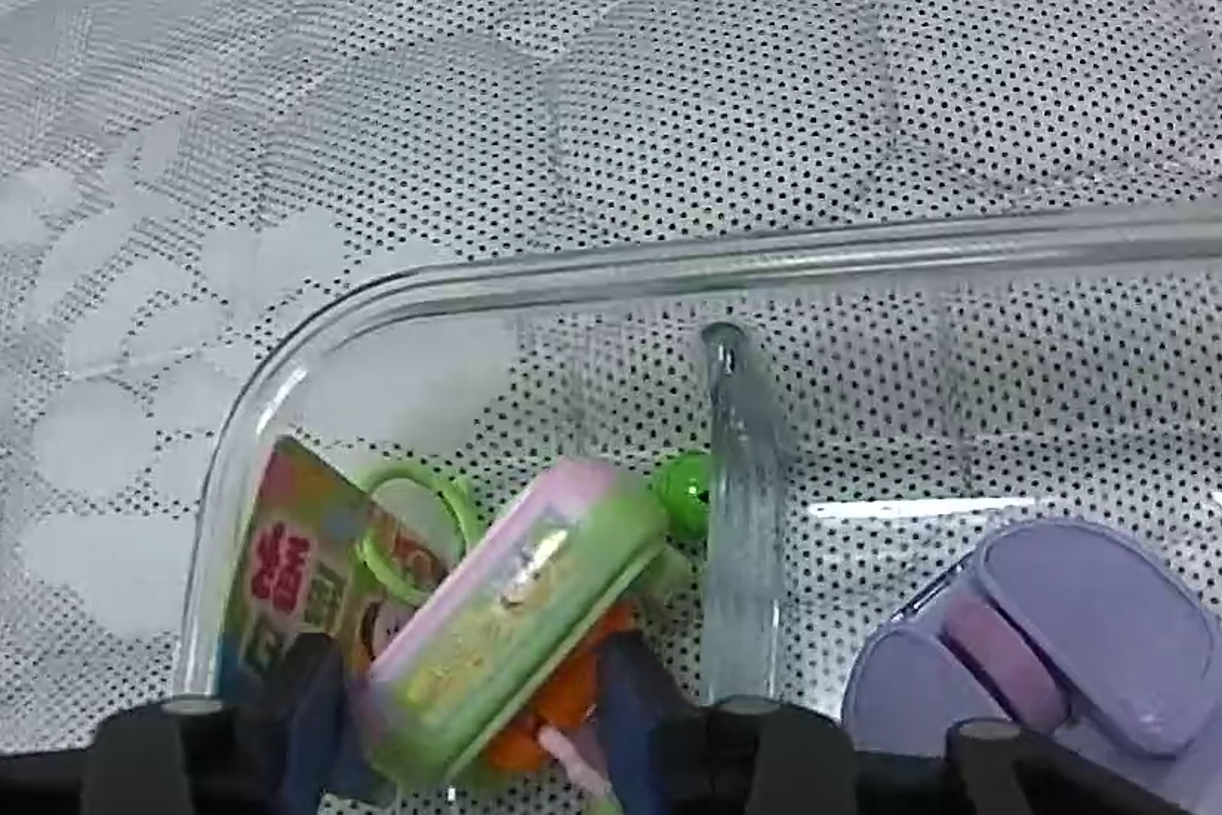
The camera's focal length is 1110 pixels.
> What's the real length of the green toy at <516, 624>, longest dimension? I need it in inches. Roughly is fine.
2 inches
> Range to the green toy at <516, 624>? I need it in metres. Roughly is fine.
0.14 metres
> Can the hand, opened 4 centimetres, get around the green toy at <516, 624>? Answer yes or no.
yes
